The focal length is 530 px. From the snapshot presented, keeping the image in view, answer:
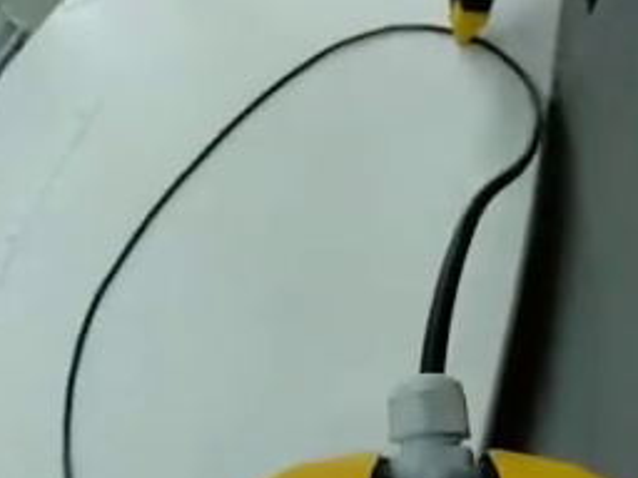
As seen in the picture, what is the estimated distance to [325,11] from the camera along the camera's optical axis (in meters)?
0.545

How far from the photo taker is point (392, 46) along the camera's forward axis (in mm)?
463

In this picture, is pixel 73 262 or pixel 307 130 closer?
pixel 307 130

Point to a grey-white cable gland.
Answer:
(429, 439)

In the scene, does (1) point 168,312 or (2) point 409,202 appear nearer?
(2) point 409,202

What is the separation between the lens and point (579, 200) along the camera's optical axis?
0.282 m

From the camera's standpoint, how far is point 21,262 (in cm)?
55.3

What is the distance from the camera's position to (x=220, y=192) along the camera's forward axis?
45.2 centimetres

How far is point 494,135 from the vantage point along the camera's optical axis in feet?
1.180

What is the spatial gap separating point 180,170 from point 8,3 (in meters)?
3.037

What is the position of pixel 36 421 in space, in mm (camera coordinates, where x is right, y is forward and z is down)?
(-268, 415, 165)

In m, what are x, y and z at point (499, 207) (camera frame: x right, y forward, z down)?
(0.117, 0.328, -0.020)

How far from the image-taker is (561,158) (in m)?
0.320

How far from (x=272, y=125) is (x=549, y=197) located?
0.254 m

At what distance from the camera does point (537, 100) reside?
14.02 inches

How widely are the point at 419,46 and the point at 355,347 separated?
0.279 meters

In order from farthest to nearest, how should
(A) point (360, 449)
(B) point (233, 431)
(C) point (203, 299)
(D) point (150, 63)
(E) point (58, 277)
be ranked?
1. (D) point (150, 63)
2. (E) point (58, 277)
3. (C) point (203, 299)
4. (B) point (233, 431)
5. (A) point (360, 449)
